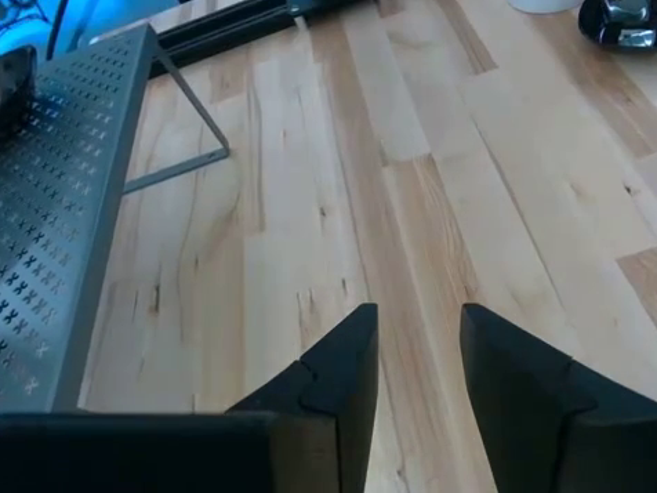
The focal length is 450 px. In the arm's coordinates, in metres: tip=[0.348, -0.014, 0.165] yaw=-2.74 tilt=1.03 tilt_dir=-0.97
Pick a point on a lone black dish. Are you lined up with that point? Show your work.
Lone black dish: pixel (634, 20)
Spot straight below the gripper: (500, 469)
Offset right in the picture ≈ 0.165 m
Offset up in the picture ≈ 0.327 m
Picture right, in the arm's axes = (cos(yaw), sin(yaw)) = (cos(-2.74), sin(-2.74)) = (-0.920, -0.391)
Picture up, in the arm's axes = (-sin(yaw), cos(yaw)) = (0.391, -0.920)
Move = offset right × picture right + offset up × picture up = 0.165 × (-0.920, -0.391) + 0.327 × (0.391, -0.920) = (-0.024, -0.365) m
Goal = tip + move = (0.348, -0.014) + (-0.024, -0.365) = (0.324, -0.379) m
Length of the move = √((-0.024)² + (-0.365)²) = 0.366 m
Lined up (within 0.02 m)? 0.366 ≥ 0.02, so no
